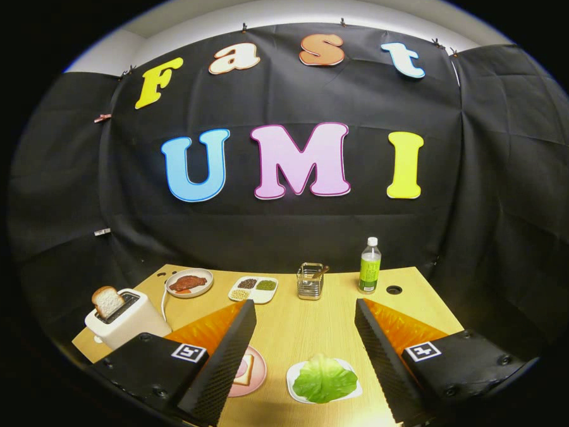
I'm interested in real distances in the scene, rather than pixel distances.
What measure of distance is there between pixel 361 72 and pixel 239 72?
0.523 metres

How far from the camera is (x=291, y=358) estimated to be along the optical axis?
366 millimetres

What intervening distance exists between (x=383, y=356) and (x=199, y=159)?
34.91 inches

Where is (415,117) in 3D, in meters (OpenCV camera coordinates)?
(0.526, -0.470, 0.645)

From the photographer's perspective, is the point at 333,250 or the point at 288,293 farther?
the point at 333,250

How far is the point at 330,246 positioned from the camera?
806 mm

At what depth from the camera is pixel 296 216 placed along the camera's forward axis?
2.602 feet

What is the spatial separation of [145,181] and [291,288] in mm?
875

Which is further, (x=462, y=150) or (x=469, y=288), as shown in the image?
(x=462, y=150)

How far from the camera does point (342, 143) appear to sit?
27.93 inches

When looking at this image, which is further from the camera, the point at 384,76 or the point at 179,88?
the point at 179,88

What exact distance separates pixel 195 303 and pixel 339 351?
49.3cm

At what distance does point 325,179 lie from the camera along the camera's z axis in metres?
0.743

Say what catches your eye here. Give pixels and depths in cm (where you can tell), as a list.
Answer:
- toaster [124,321]
- small rack [310,281]: 60.0 cm
- light wooden table [291,324]: 49.3 cm
- leafy greens [324,378]
- black cloth wall [304,235]: 80.8 cm

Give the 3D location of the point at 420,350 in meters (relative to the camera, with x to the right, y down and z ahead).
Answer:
(0.056, 0.068, 0.055)

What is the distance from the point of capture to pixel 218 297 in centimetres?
64.7

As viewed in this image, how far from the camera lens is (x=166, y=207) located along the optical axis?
86.4 centimetres

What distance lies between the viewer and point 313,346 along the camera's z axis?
39.7cm
